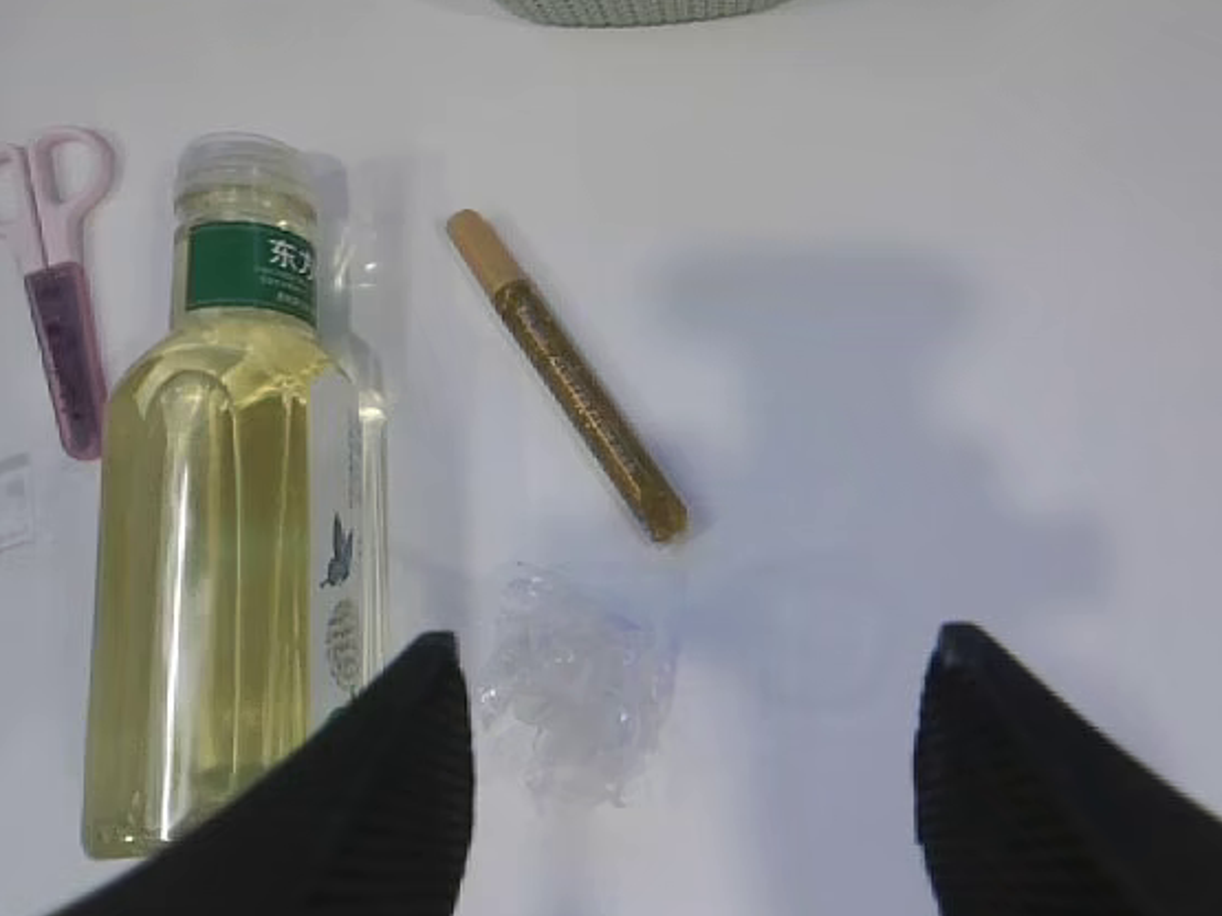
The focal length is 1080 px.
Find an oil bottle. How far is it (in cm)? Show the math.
Pixel: (221, 498)
Opposite edges: (99, 494), (387, 507)
Apparent span = sqrt((387 - 99)**2 + (507 - 494)**2) = 288 px
Actual span ~ 8.0 cm
Distance from the camera = focal length * actual span / apparent span = 1080 * 8.0 / 288 = 30.0 cm
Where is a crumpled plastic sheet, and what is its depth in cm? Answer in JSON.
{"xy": [573, 683], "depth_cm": 32.0}
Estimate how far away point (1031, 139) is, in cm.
35.6
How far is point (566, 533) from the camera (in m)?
0.333
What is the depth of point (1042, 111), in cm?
35.8
